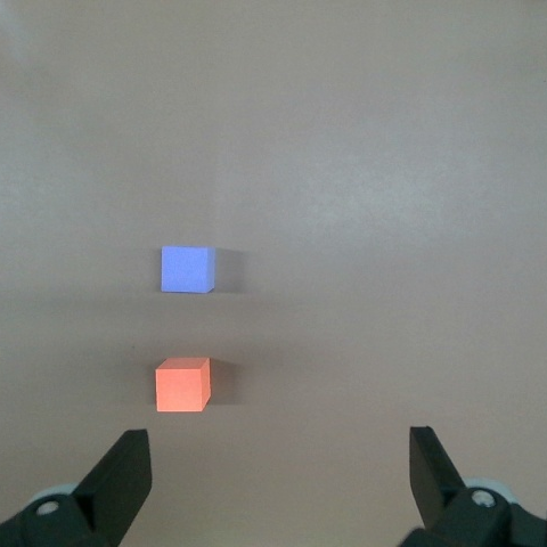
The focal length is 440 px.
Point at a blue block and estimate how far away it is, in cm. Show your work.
Position in the image: (188, 267)
Edge pixels: (188, 247), (188, 292)
Apparent span = 292 - 247 = 45 px
Physical span ≈ 5.9 cm
Depth = focal length · physical span / apparent span = 440 · 5.9 / 45 = 57.7 cm
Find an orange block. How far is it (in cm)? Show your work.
Position in the image: (181, 376)
Edge pixels: (156, 384), (210, 384)
Apparent span = 210 - 156 = 54 px
Physical span ≈ 7.3 cm
Depth = focal length · physical span / apparent span = 440 · 7.3 / 54 = 59.5 cm
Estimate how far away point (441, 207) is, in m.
0.643
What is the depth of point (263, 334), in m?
0.657
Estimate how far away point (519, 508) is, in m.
0.106
